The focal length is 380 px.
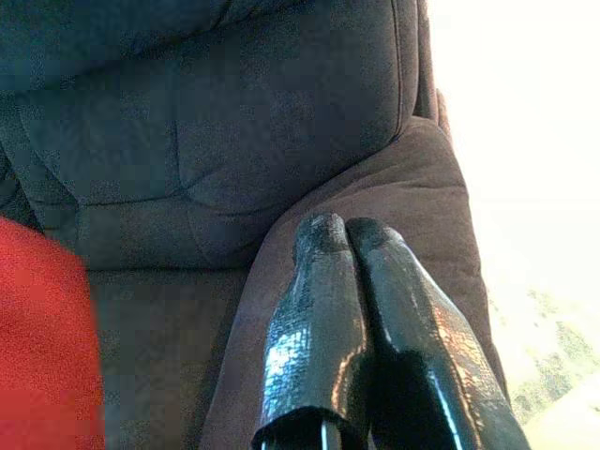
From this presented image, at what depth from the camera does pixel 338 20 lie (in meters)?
0.39

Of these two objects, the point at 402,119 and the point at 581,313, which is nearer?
the point at 402,119

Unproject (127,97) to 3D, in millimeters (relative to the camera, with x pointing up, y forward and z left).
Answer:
(168, 528, 237)

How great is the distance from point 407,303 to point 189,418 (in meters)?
0.41

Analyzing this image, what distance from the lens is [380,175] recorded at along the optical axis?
1.281 feet

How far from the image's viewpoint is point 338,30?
0.40 m

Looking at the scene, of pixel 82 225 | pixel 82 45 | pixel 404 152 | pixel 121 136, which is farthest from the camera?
pixel 82 225

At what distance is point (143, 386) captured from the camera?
0.43m

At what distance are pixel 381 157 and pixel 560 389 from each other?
594 mm

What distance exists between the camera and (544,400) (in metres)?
0.66

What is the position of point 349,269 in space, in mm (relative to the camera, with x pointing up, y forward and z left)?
(-9, 68, -9)

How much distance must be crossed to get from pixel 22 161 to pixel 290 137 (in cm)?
52.1

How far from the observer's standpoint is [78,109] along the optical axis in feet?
1.87

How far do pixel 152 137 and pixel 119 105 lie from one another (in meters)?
0.06

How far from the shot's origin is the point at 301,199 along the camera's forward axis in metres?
0.49

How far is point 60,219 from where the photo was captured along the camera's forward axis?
70.5cm

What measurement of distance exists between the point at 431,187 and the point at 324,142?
16.1cm

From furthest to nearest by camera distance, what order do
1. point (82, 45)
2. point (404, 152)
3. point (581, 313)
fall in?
point (581, 313) → point (82, 45) → point (404, 152)

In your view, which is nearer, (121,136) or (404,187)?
(404,187)

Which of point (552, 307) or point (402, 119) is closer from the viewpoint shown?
point (402, 119)

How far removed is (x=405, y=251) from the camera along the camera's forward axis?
7.3 cm

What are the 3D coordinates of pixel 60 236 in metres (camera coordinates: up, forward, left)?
(-0.036, 0.688, 0.434)

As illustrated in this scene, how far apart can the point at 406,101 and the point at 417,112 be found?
5.6cm
